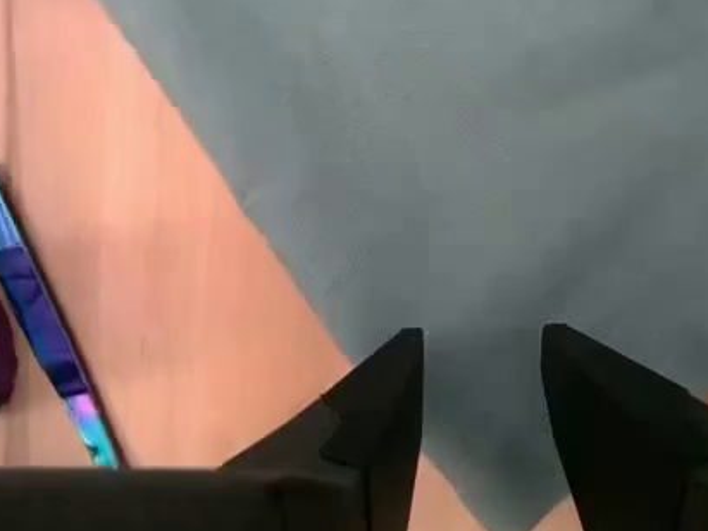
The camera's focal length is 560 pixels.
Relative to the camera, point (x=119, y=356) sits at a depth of 7.5 in.
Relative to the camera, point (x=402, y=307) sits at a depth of 5.3 in.
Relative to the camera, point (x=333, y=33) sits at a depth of 5.2 in.
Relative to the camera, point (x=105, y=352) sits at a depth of 7.6 in.
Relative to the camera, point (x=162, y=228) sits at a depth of 6.7 in.
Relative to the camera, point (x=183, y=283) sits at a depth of 6.7 in.
